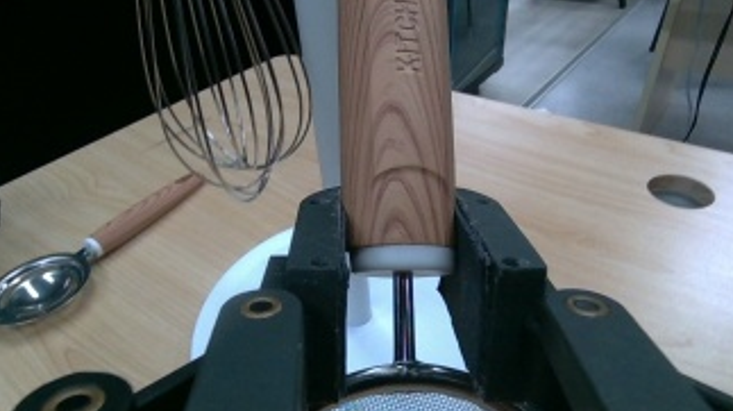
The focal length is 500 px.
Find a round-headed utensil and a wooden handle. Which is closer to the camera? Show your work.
Round-headed utensil: at (41, 284), depth ≈ 35.8 cm
Wooden handle: at (393, 5), depth ≈ 10.4 cm
Depths: 10.4 < 35.8
Answer: wooden handle
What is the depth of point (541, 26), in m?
2.727
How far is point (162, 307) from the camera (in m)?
0.347
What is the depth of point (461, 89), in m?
1.998
